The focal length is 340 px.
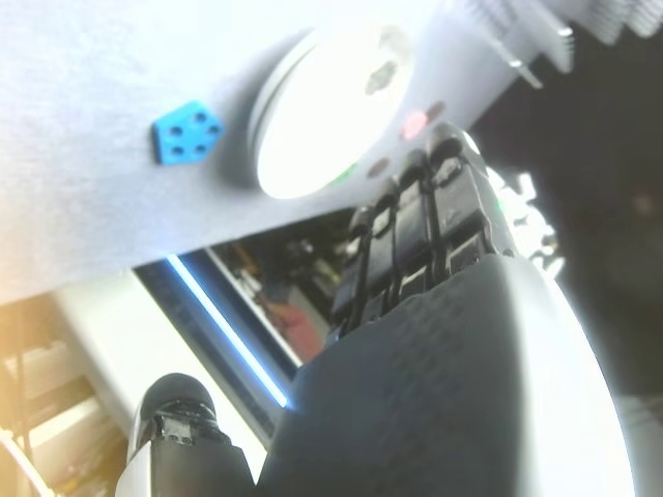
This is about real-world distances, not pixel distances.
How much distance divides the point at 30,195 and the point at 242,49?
6.10 inches

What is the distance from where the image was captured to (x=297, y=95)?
276 millimetres

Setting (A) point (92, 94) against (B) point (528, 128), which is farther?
(B) point (528, 128)

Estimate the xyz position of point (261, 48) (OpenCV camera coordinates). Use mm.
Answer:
(-62, -146, 228)

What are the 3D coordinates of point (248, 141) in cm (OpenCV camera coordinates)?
(-8.4, -9.7, 26.8)

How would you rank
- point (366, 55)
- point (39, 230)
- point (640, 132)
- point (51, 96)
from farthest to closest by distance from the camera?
point (640, 132)
point (366, 55)
point (39, 230)
point (51, 96)

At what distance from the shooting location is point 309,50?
233mm

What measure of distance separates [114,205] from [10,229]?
0.201 ft

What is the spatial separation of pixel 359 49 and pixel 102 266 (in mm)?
288

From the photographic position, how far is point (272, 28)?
0.22 meters

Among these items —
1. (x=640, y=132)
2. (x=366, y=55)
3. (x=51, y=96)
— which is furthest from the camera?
(x=640, y=132)

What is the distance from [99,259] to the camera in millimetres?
287

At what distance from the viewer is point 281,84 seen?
9.29 inches

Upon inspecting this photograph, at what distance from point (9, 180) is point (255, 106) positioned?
0.492 feet

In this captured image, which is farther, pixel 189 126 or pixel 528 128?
pixel 528 128

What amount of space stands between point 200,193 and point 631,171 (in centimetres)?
91.5

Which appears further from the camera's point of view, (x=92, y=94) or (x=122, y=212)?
(x=122, y=212)

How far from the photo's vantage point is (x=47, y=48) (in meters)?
0.14

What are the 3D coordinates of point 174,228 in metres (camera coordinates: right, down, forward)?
(-0.172, -0.035, 0.326)

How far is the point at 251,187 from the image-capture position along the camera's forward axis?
36.4 cm

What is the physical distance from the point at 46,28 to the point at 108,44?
2.6cm

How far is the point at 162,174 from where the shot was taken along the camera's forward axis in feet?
0.84

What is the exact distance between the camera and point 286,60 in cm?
23.2
